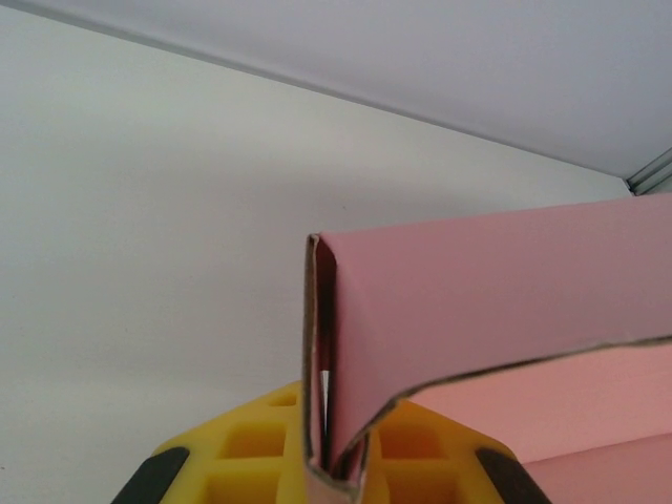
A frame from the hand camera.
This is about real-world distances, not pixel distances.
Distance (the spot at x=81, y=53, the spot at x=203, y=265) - 0.245 meters
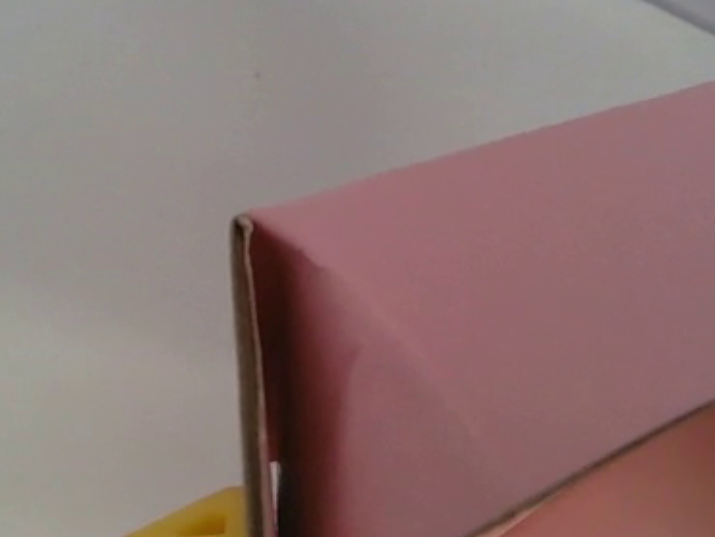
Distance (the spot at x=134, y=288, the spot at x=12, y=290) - 0.045 meters
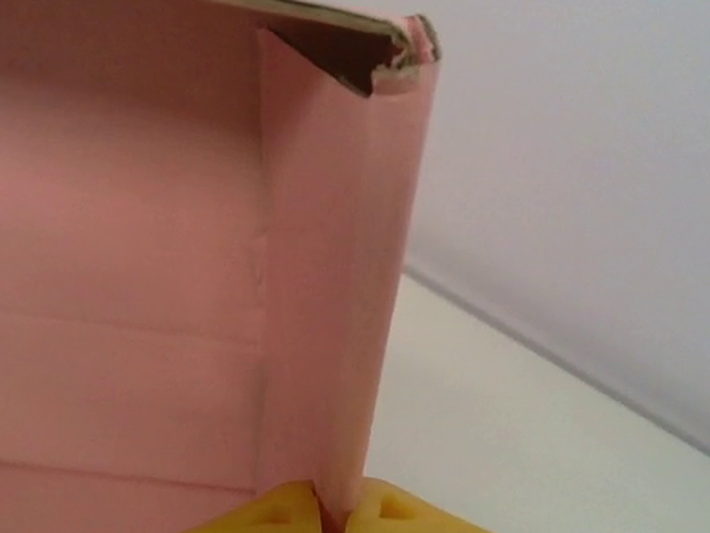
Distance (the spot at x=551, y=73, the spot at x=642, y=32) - 0.058 meters
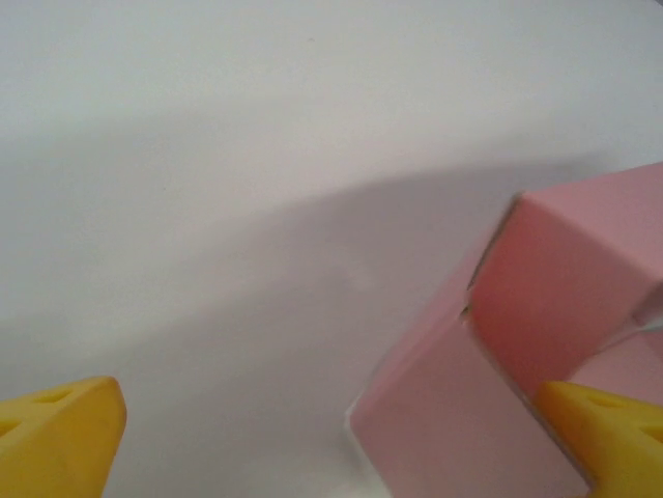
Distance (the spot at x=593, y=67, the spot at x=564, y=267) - 0.408 meters
